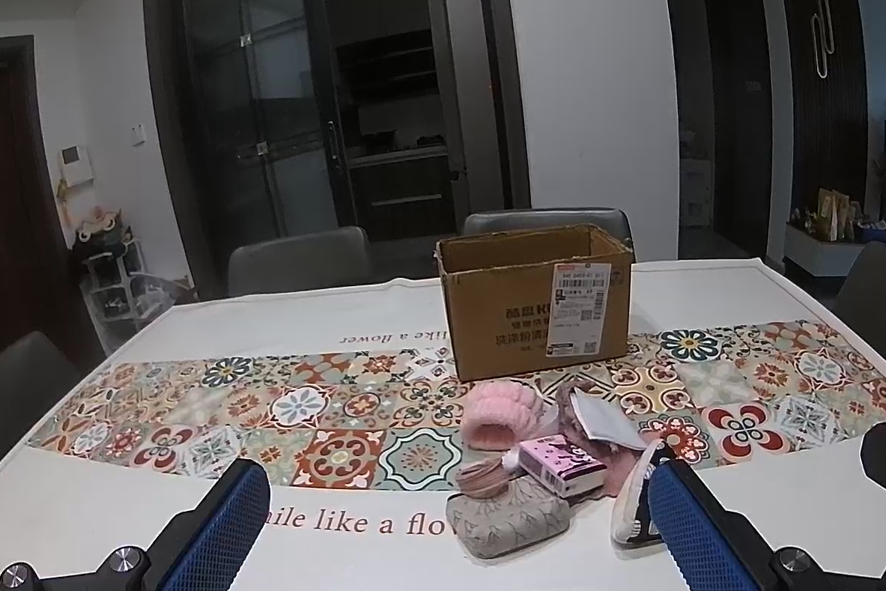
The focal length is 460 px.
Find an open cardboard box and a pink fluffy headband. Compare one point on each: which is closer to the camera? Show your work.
Open cardboard box: pixel (537, 294), depth ≈ 54.0 cm
Pink fluffy headband: pixel (502, 417), depth ≈ 43.9 cm
Depths: 43.9 < 54.0
Answer: pink fluffy headband
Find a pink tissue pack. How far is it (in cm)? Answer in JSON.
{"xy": [559, 464], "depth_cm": 38.6}
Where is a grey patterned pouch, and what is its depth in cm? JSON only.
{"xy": [514, 521], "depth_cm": 34.8}
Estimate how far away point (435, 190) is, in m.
3.552
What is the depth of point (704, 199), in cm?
338.1
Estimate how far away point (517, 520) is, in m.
0.350
